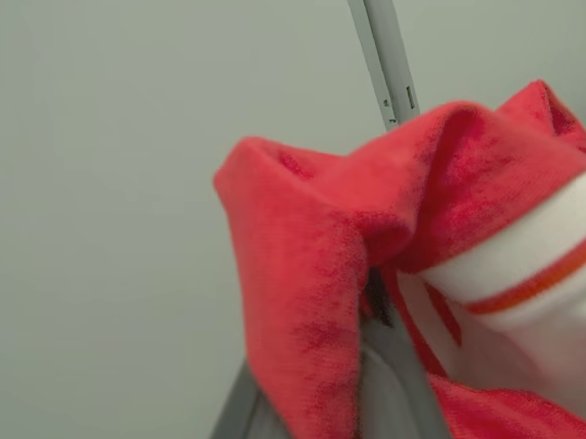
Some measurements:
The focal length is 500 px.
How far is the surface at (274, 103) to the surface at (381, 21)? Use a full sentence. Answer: The Euclidean distance from the surface at (274, 103) to the surface at (381, 21) measures 0.229 m.
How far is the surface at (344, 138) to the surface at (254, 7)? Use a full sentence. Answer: The Euclidean distance from the surface at (344, 138) to the surface at (254, 7) measures 0.204 m.
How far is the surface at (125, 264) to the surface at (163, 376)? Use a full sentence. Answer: The Euclidean distance from the surface at (125, 264) to the surface at (163, 376) measures 0.135 m.
